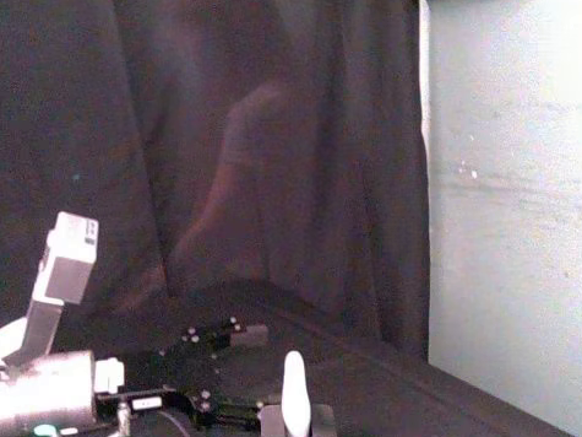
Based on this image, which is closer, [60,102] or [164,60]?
[60,102]

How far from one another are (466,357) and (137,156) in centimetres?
70.0

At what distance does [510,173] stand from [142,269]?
24.61 inches

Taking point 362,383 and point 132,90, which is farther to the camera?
point 132,90

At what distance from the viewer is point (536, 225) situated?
767mm

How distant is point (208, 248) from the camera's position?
874 millimetres

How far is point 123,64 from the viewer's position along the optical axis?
0.723 m

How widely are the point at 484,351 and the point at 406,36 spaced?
0.574 meters

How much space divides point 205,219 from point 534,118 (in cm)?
54.7

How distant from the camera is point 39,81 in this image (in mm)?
679

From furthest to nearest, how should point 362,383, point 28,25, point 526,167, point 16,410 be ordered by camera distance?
point 526,167 > point 28,25 > point 362,383 > point 16,410

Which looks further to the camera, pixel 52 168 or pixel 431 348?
pixel 431 348

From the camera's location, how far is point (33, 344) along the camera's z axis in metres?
0.310

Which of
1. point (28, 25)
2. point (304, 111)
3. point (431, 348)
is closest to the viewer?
point (28, 25)

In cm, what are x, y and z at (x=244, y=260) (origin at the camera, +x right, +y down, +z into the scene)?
(-8.9, 8.1, 91.0)

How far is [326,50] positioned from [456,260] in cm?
44.1

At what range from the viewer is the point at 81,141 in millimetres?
723

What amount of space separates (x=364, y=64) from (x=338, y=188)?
0.722ft

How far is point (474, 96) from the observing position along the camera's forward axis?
2.660ft

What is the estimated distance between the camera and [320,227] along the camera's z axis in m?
0.915

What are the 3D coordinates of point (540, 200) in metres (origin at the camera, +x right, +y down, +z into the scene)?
(0.379, -0.026, 0.754)

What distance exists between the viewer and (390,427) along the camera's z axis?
48.3 centimetres

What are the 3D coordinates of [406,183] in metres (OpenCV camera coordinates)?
(0.207, -0.062, 0.889)
